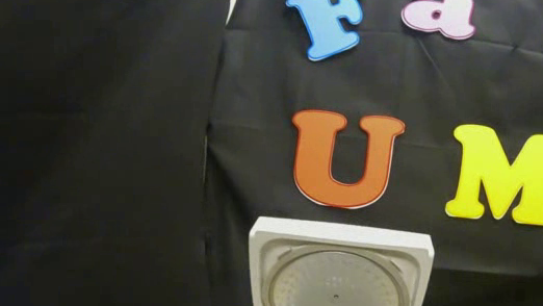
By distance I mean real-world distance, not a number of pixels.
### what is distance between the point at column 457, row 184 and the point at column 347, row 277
56.9 centimeters

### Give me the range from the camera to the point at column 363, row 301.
36.5 centimeters

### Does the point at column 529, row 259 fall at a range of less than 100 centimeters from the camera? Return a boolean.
true

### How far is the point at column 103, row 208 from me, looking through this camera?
72.8 centimeters

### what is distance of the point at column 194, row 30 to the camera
91.6 centimeters

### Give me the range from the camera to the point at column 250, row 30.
101.7 centimeters

